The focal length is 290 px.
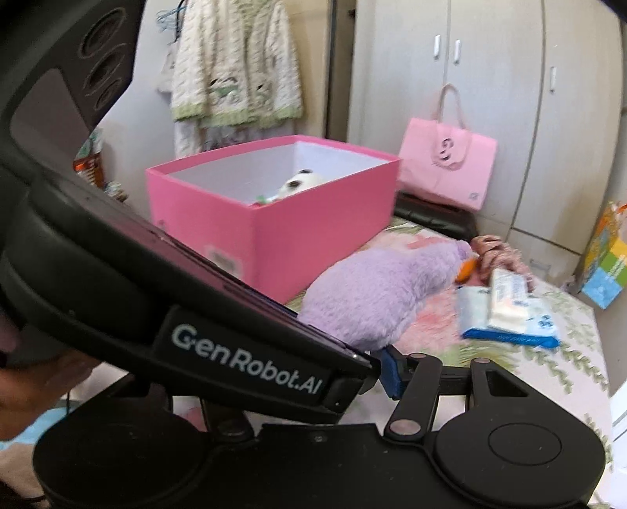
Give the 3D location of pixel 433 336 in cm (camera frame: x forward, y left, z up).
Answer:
(26.0, -11.1, -5.6)

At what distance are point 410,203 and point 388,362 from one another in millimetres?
898

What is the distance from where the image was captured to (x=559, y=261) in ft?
2.808

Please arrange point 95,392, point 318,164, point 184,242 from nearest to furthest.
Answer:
point 95,392 → point 184,242 → point 318,164

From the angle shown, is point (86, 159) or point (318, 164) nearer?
point (318, 164)

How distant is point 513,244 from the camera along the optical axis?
36.82 inches

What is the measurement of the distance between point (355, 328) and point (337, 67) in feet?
4.387

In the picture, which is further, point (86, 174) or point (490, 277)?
point (86, 174)

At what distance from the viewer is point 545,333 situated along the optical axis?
0.230 m

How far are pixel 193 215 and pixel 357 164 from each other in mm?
281

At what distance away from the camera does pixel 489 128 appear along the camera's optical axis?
2.557 ft

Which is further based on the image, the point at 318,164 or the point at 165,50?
the point at 165,50

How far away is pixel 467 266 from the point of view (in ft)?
1.050

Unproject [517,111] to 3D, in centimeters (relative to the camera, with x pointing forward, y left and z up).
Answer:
(69.4, -67.4, 56.3)

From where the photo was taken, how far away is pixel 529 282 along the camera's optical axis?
0.281 m

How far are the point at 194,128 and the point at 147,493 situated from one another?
1.137 meters

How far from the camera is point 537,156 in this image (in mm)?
732

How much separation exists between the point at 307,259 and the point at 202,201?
11.4 cm

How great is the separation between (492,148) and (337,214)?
2.563ft

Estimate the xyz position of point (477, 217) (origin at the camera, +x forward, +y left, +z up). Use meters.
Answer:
(0.963, -0.601, 0.226)

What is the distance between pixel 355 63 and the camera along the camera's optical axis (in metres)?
0.881

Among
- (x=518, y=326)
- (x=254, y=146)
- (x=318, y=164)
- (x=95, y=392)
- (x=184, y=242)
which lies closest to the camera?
(x=95, y=392)

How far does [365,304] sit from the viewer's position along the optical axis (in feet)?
0.383
